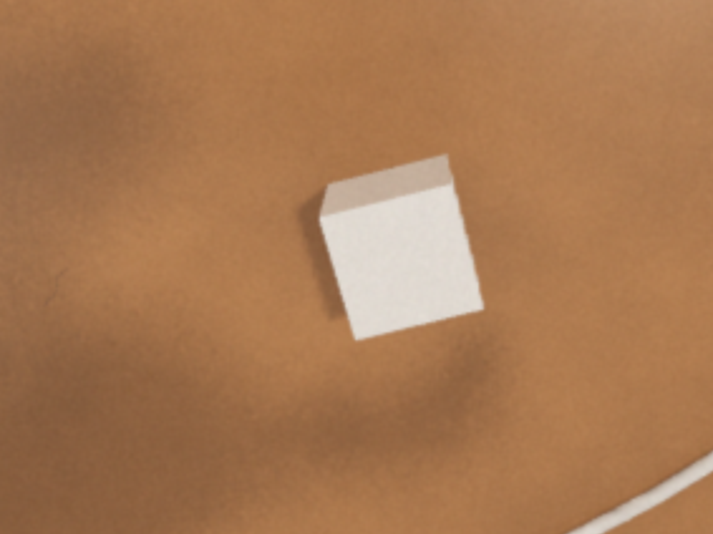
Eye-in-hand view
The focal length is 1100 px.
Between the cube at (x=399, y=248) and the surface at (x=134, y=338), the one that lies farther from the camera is the surface at (x=134, y=338).
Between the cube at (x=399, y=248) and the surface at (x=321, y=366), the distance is 5.2 cm.
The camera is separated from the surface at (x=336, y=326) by 26.6 cm.
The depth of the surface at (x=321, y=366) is 27.0 cm.
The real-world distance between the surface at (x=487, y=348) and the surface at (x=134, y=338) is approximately 8.6 cm.
